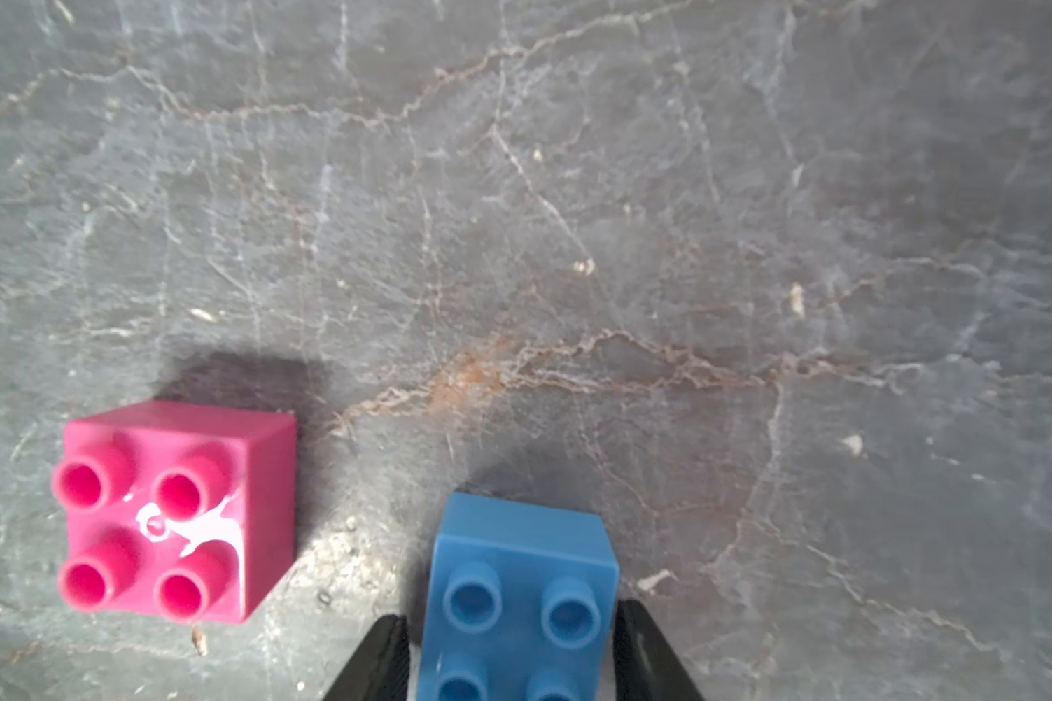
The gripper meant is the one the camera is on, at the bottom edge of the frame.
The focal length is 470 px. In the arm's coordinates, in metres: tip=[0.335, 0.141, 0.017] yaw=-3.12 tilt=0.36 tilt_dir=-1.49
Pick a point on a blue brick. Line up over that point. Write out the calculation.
Blue brick: pixel (523, 585)
Going straight down, the gripper lands at: (503, 652)
Gap right in the image ≈ 0.002 m
Gap up in the image ≈ 0.021 m
Image right, in the arm's axes = (cos(yaw), sin(yaw)) = (cos(-3.12), sin(-3.12)) = (-1.000, -0.022)
Image up, in the arm's axes = (-sin(yaw), cos(yaw)) = (0.022, -1.000)
Move = gap right × image right + gap up × image up = 0.002 × (-1.000, -0.022) + 0.021 × (0.022, -1.000) = (-0.002, -0.021) m
Goal = tip + move = (0.335, 0.141) + (-0.002, -0.021) = (0.333, 0.120) m
Distance to move = √((-0.002)² + (-0.021)²) = 0.021 m
Lined up before the move (within 0.02 m)? 0.021 ≥ 0.02, so no
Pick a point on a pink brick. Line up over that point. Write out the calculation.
Pink brick: pixel (173, 478)
Going straight down, the gripper lands at: (503, 652)
Gap right in the image ≈ -0.055 m
Gap up in the image ≈ 0.038 m
Image right, in the arm's axes = (cos(yaw), sin(yaw)) = (cos(-3.12), sin(-3.12)) = (-1.000, -0.022)
Image up, in the arm's axes = (-sin(yaw), cos(yaw)) = (0.022, -1.000)
Move = gap right × image right + gap up × image up = -0.055 × (-1.000, -0.022) + 0.038 × (0.022, -1.000) = (0.056, -0.037) m
Goal = tip + move = (0.335, 0.141) + (0.056, -0.037) = (0.391, 0.104) m
Distance to move = √(0.056² + (-0.037)²) = 0.067 m
Lined up before the move (within 0.02 m)? 0.067 ≥ 0.02, so no
